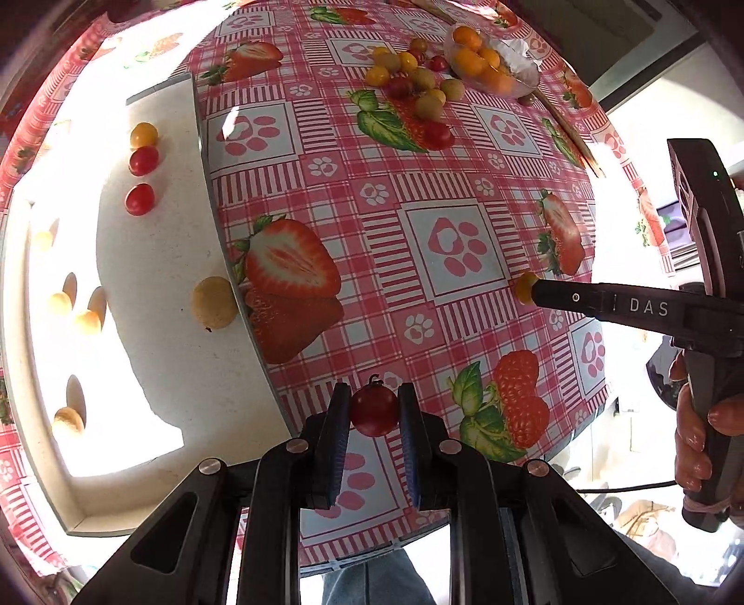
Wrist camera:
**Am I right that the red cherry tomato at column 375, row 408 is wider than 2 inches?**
No.

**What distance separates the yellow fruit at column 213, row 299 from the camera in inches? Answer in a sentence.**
From where the picture was taken, the yellow fruit at column 213, row 299 is about 5.0 inches away.

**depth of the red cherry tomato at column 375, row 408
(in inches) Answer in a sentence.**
The red cherry tomato at column 375, row 408 lies at roughly 4.4 inches from the camera.

